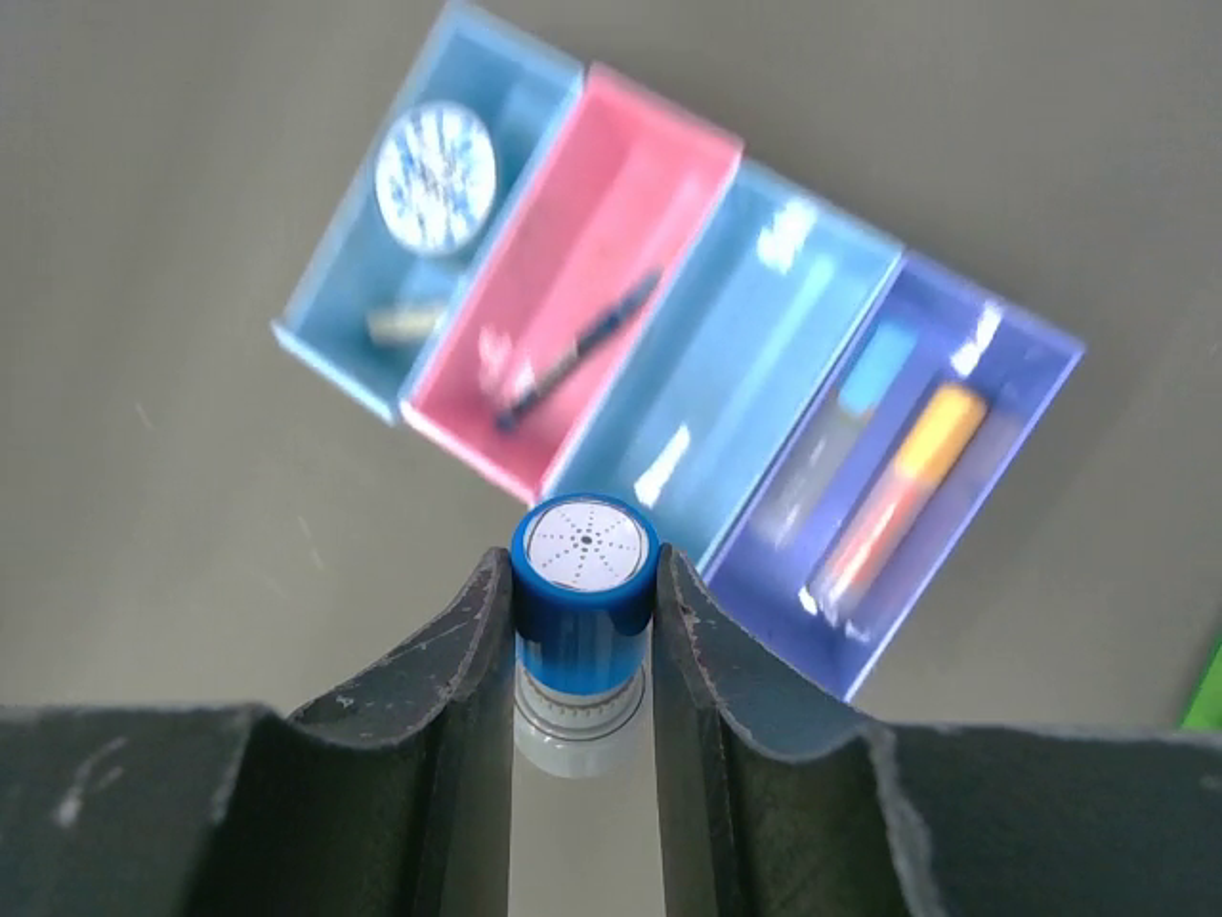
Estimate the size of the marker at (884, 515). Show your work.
True span: about 12.2 cm
Edge pixels: (819, 613), (969, 391)
Span in the image = sqrt((969 - 819)^2 + (613 - 391)^2) = 268 px
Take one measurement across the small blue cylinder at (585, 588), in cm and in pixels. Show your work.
True span: about 3.9 cm
Edge pixels: (585, 493), (585, 694)
Span in the image = 694 - 493 = 201 px
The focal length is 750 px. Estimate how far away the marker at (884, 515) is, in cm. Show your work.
Depth = focal length * true span / span in the image = 750 * 12.2 / 268 = 34.1 cm
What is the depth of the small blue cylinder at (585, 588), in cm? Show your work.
Depth = focal length * true span / span in the image = 750 * 3.9 / 201 = 14.6 cm
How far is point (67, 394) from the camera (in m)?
0.47
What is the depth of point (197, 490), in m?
0.45
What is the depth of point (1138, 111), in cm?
32.6
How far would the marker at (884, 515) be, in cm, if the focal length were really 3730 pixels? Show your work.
Depth = focal length * true span / span in the image = 3730 * 12.2 / 268 = 169.8 cm
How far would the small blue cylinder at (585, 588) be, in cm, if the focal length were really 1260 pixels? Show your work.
Depth = focal length * true span / span in the image = 1260 * 3.9 / 201 = 24.4 cm
